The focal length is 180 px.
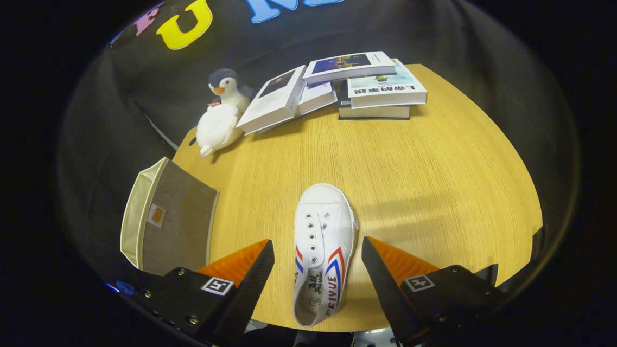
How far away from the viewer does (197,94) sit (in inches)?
26.59

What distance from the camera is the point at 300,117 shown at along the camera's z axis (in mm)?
450

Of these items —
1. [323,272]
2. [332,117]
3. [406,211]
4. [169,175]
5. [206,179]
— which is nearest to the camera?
[323,272]

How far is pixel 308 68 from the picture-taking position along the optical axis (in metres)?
0.441

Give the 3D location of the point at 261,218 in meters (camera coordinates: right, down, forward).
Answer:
(-0.091, 0.099, 0.322)

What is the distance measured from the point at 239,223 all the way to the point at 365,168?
0.904 feet

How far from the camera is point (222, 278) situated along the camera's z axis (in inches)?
3.12

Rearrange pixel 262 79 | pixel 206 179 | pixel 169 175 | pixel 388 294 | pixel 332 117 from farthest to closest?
1. pixel 262 79
2. pixel 206 179
3. pixel 332 117
4. pixel 169 175
5. pixel 388 294

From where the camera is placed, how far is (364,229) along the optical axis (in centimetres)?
24.5

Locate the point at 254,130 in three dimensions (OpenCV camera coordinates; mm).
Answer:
(-138, -124, 429)

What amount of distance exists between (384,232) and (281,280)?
7.34 inches

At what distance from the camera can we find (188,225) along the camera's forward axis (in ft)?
0.970

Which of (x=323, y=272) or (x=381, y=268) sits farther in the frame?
(x=323, y=272)

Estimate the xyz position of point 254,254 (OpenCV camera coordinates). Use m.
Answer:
(-0.041, 0.070, 0.118)

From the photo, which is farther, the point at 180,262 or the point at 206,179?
the point at 206,179

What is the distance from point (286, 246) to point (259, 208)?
0.352 feet

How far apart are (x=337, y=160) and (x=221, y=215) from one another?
0.963 ft

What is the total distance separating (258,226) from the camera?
314 millimetres

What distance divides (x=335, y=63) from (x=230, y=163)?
431 millimetres

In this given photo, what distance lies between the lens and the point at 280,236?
28.8 cm

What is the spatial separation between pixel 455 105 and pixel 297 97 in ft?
1.309

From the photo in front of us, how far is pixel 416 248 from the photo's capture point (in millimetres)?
198

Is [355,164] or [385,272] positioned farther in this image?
[355,164]
